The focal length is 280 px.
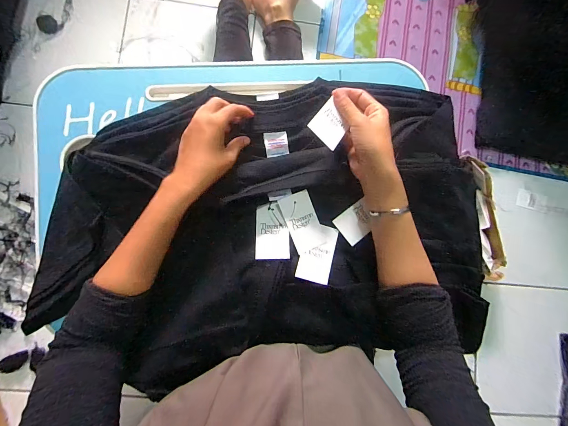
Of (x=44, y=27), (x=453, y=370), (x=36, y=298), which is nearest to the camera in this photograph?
(x=453, y=370)

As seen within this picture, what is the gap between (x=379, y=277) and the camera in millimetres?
383

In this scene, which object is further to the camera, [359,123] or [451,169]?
[451,169]

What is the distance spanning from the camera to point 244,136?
16.16 inches

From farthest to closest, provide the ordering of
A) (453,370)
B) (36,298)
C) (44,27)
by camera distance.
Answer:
(44,27) > (36,298) > (453,370)

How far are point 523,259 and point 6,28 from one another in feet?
4.652

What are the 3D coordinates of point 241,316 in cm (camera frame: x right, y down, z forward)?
(-5.6, 13.5, 37.1)

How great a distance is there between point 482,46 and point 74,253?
3.293 ft

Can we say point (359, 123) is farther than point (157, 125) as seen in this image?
No

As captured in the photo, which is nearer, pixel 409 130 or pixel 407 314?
pixel 407 314

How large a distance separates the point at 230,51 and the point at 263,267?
52.0 centimetres

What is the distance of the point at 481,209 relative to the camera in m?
0.643

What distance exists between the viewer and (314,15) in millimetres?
722

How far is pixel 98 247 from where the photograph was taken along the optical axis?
0.362 meters

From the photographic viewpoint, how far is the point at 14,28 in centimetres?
62.8

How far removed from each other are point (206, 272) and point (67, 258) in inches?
7.01

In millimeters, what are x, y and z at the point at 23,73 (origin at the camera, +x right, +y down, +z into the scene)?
(-595, -319, 650)

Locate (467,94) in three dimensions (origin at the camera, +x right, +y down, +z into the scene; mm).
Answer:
(470, -303, 727)

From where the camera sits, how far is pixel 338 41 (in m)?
0.719

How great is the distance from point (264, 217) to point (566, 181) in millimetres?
831

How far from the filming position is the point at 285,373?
0.965ft

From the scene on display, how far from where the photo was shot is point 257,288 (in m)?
0.375

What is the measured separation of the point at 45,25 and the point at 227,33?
43.0 cm
